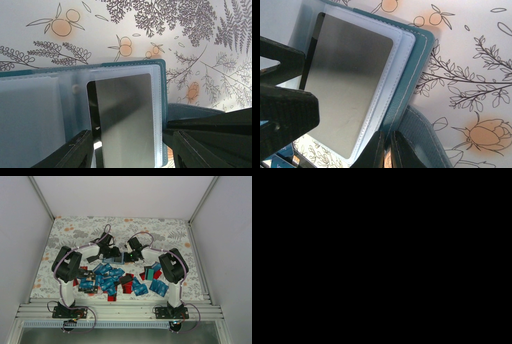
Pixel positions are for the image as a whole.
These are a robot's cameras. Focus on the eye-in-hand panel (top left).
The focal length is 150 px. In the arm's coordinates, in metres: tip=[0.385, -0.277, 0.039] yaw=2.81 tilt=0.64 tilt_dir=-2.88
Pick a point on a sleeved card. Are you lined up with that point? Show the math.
Sleeved card: at (127, 112)
Spot straight below the gripper: (120, 128)
Offset right in the picture ≈ 0.006 m
Offset up in the picture ≈ 0.010 m
Picture right, in the arm's axes = (cos(yaw), sin(yaw)) = (cos(2.81), sin(2.81)) = (-0.946, 0.326)
Picture up, in the arm's axes = (-sin(yaw), cos(yaw)) = (-0.326, -0.946)
Move = offset right · picture right + offset up · picture up = 0.006 · (-0.946, 0.326) + 0.010 · (-0.326, -0.946) = (-0.009, -0.008) m
New position = tip + move = (0.385, -0.277) + (-0.009, -0.008) = (0.376, -0.285) m
Length of the move = √((-0.009)² + (-0.008)²) = 0.012 m
Lined up (within 0.02 m)? 0.012 < 0.02, so yes
